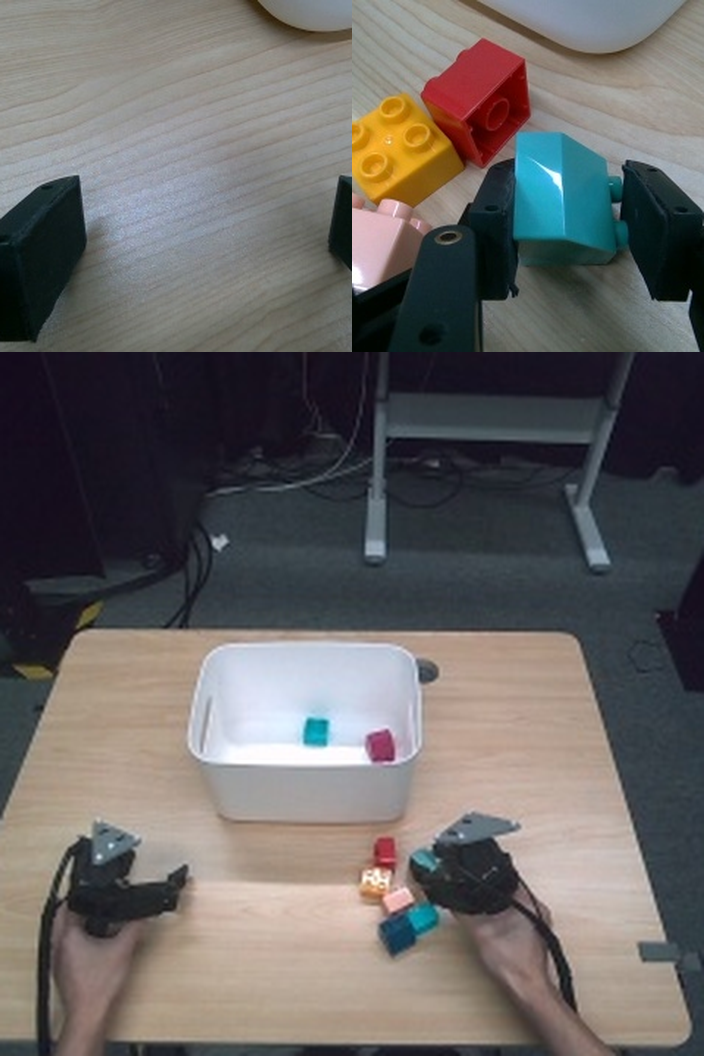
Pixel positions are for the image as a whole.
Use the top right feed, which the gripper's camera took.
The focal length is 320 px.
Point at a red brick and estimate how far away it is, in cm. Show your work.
Pixel: (478, 99)
Endpoints: (446, 133), (524, 62)
Span in the image = sqrt((524 - 446)**2 + (133 - 62)**2) = 105 px
Physical span ~ 3.6 cm
Distance from the camera = focal length * physical span / span in the image = 320 * 3.6 / 105 = 11.0 cm
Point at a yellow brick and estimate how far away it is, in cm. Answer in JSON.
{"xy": [395, 150], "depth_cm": 10.7}
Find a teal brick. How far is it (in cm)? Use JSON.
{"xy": [563, 203], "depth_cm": 7.8}
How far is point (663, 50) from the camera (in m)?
0.15
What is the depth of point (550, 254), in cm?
8.4
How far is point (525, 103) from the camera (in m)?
0.13
